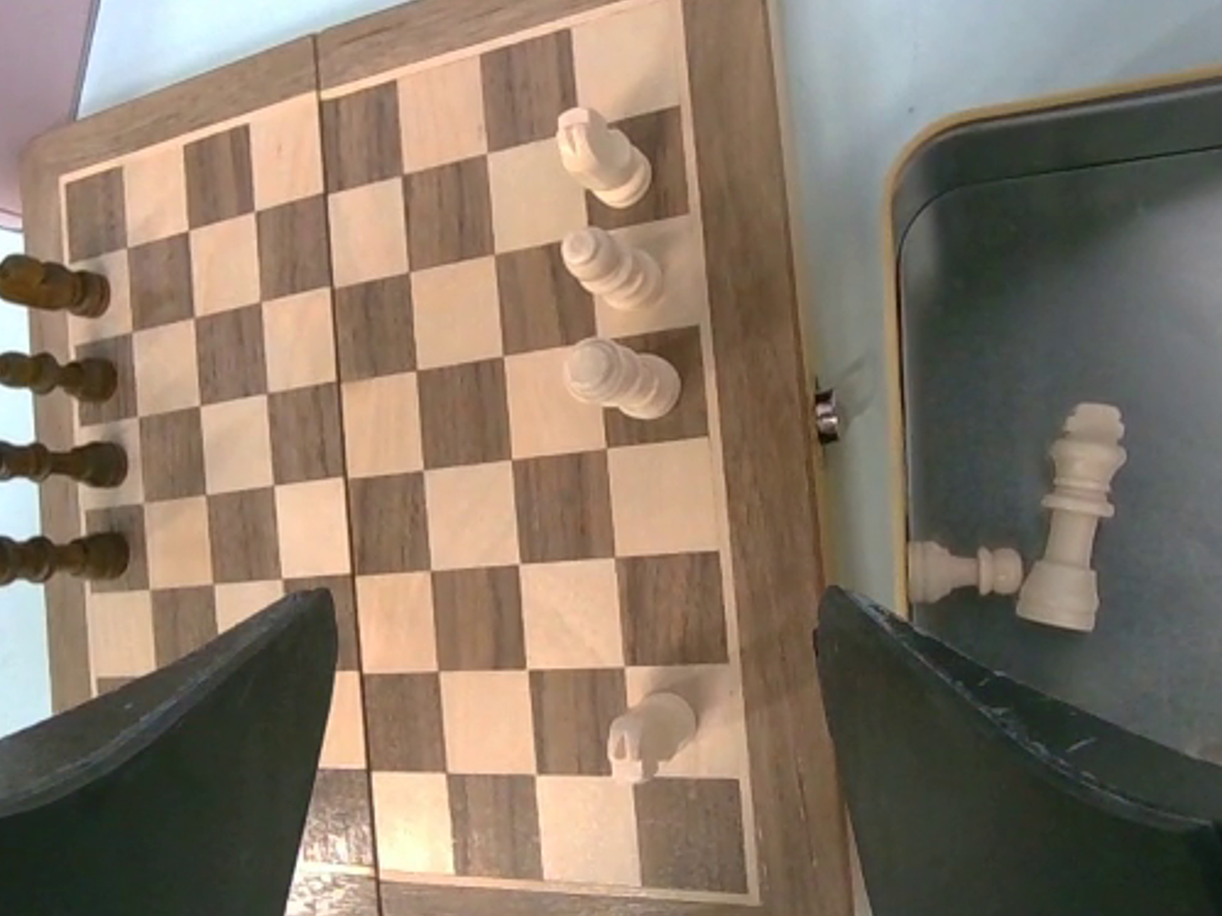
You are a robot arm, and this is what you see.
width of the pale pawn near (601, 157)? Tell me briefly.
=> About 17 mm, judging by the image.
Depth to the board near (322, 226), please. Tell me briefly.
=> Somewhere near 303 mm.
Estimate the camera's range to the pale pawn near (601, 157). Answer in a sentence.
=> It's 235 mm away.
